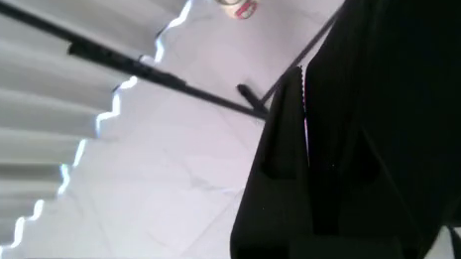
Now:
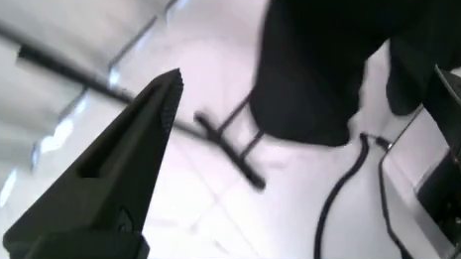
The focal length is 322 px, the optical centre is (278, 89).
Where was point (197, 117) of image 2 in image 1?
[241, 90]
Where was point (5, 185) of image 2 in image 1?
[75, 151]
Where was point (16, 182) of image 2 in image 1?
[83, 148]
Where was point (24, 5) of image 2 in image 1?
out of view
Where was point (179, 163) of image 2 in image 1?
[226, 132]
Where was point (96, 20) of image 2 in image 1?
out of view
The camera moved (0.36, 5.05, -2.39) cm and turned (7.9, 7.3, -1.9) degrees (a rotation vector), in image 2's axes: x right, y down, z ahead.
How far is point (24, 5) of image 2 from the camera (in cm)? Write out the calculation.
Match in image 1: out of view, so can't triangulate
Depth: about 106.7 cm
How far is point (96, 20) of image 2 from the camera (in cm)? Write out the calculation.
Match in image 1: out of view, so can't triangulate
Depth: about 127.2 cm
